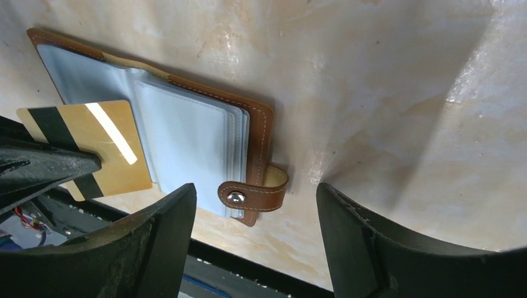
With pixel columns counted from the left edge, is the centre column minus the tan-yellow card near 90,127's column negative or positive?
positive

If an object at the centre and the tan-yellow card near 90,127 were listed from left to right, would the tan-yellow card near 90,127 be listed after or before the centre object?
before

